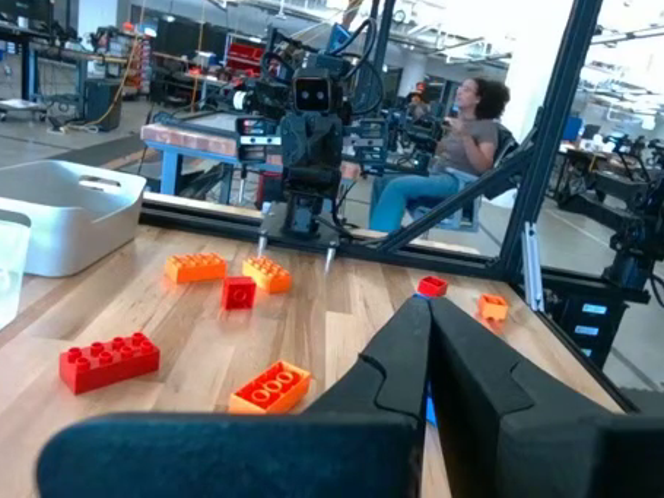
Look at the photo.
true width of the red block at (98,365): 3.2 centimetres
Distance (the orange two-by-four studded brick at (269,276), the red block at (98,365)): 24.6 centimetres
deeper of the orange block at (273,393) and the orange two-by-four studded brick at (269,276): The orange two-by-four studded brick
